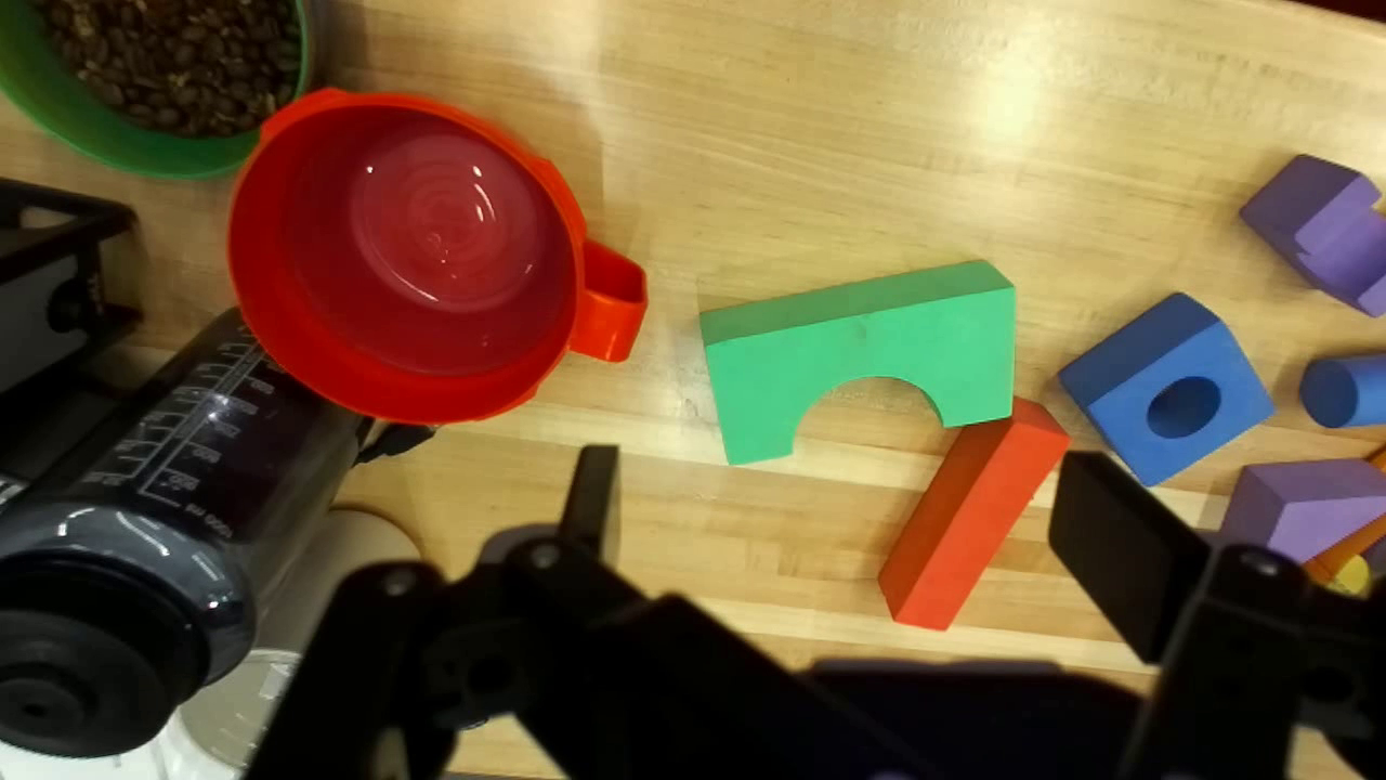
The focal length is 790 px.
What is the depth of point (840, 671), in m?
0.10
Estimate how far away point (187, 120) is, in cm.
34.7
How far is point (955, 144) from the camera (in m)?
0.38
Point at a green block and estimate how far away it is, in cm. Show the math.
Location: (916, 326)
Endpoints: (712, 388), (1014, 335)
Apparent size = √((1014 − 712)² + (388 − 335)²) = 307 px
True size ≈ 15.2 cm
Distance from the camera = focal length × true size / apparent size = 790 × 15.2 / 307 = 39.1 cm
